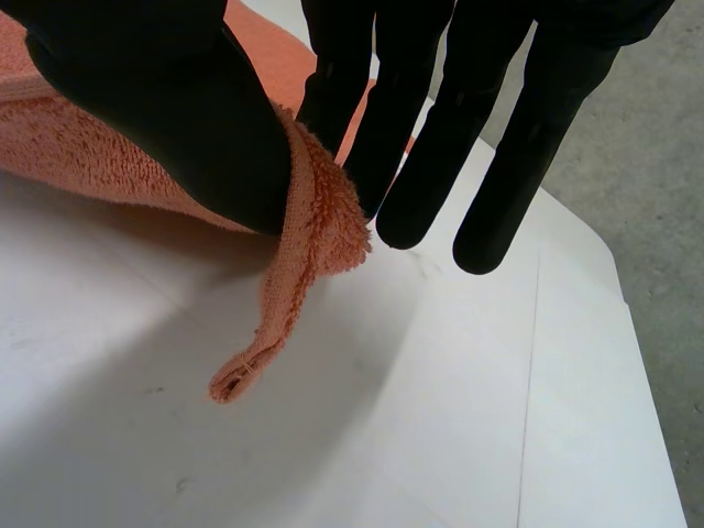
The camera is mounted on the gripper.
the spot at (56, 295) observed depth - 6.3 in.
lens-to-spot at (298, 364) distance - 7.7 in.
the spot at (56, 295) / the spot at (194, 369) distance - 2.3 in.
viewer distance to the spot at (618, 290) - 19.3 in.
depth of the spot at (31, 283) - 6.2 in.
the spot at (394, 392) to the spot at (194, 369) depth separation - 1.8 in.
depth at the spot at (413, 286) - 11.0 in.
